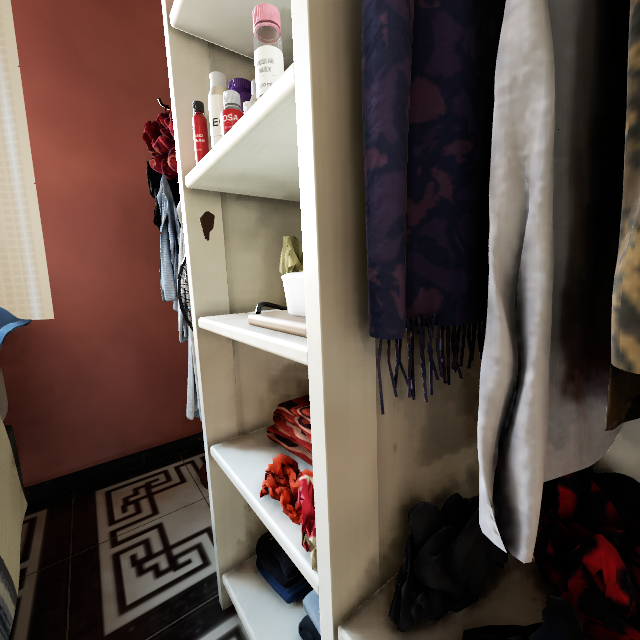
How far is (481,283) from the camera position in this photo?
0.414 metres

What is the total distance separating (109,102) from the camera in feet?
4.437

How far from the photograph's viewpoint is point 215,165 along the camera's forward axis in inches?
22.47

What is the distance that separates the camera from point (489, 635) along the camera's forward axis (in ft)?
1.122

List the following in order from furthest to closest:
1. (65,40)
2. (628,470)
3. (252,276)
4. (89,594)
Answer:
1. (65,40)
2. (89,594)
3. (252,276)
4. (628,470)

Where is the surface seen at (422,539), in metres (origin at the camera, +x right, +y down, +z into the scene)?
(0.140, 0.299, 0.432)

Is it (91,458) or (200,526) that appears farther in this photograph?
(91,458)

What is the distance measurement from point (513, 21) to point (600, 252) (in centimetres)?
30.1

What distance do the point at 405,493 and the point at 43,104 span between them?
1791 mm

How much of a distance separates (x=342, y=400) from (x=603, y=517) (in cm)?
38.5

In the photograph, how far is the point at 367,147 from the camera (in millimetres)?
318

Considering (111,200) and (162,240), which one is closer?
(162,240)

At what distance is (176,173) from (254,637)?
1.333 m

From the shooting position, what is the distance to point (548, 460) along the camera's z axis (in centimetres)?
38.1

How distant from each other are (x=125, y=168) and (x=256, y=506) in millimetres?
1505

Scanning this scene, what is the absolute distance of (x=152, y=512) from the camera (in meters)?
1.221

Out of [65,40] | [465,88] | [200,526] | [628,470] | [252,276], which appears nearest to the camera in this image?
[465,88]

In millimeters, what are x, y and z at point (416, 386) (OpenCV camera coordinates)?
(141, 97, 465)

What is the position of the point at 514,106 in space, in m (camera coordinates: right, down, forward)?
(0.159, -0.175, 0.260)

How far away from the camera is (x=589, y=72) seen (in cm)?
27.5

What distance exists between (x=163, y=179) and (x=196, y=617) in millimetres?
1399

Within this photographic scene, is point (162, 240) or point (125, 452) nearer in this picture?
point (162, 240)

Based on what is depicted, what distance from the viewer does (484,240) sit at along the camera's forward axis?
40.7 cm
